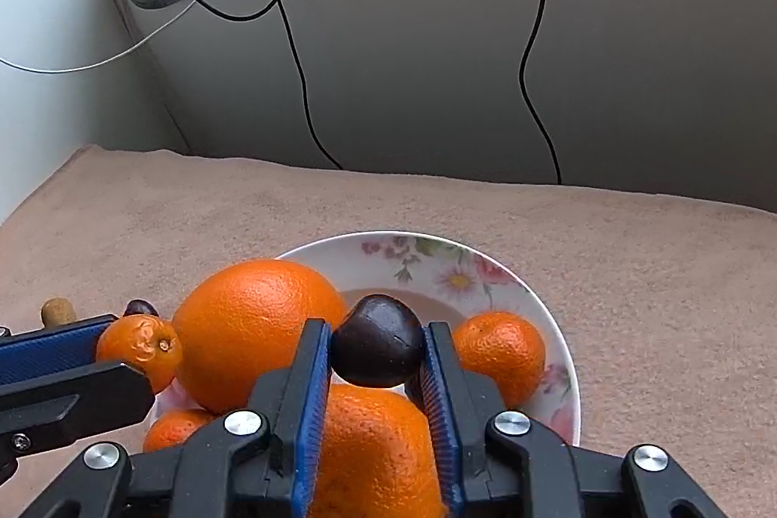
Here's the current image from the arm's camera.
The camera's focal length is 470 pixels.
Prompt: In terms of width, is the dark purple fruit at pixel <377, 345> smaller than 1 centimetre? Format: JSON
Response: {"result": false}

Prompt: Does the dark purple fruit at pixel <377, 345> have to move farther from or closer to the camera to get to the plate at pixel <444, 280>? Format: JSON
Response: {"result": "farther"}

